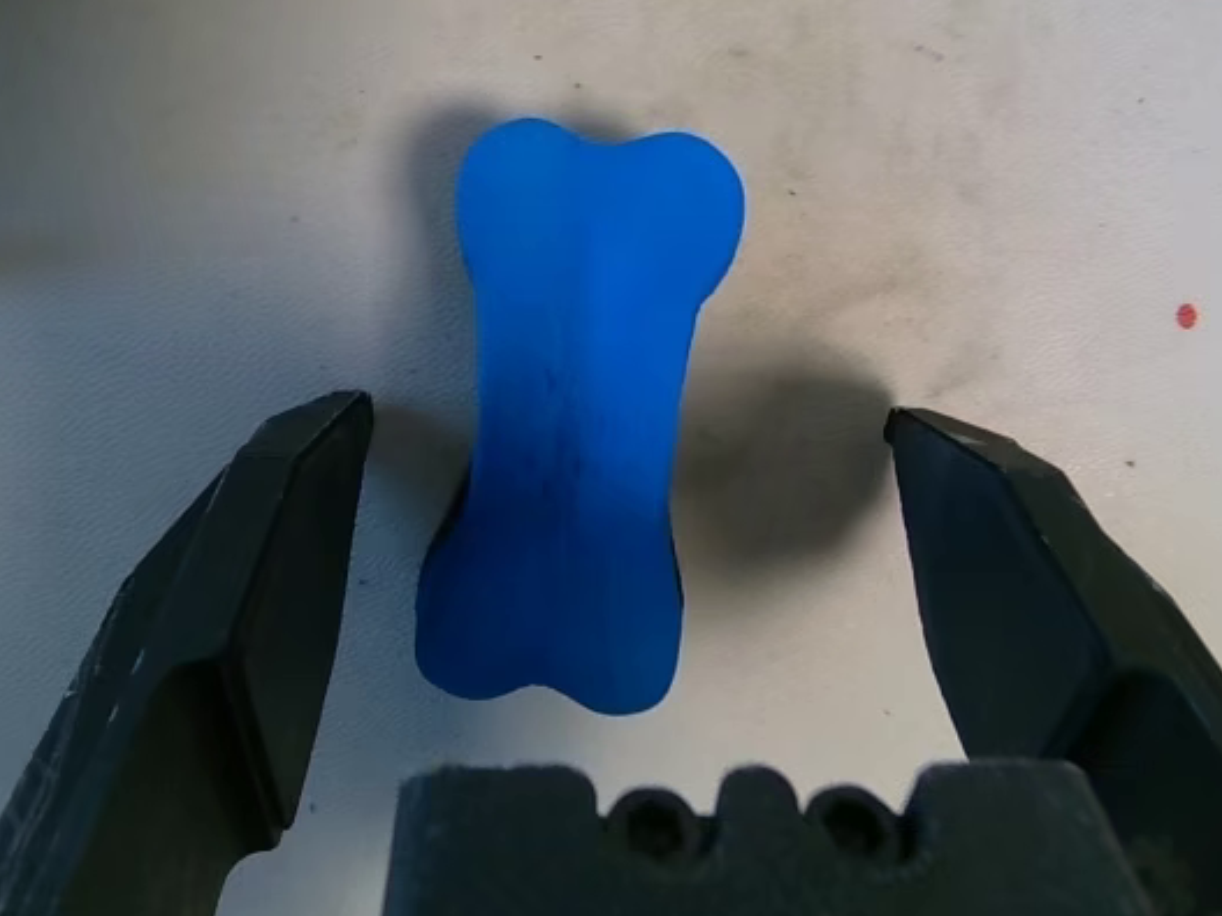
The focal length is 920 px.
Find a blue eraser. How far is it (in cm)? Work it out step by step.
Pixel: (597, 246)
Opposite edges: (553, 686), (606, 144)
Apparent size = sqrt((606 - 553)^2 + (686 - 144)^2) = 545 px
True size ≈ 6.9 cm
Distance = focal length * true size / apparent size = 920 * 6.9 / 545 = 11.6 cm
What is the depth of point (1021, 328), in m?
0.130
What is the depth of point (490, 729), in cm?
13.5
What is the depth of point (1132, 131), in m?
0.127
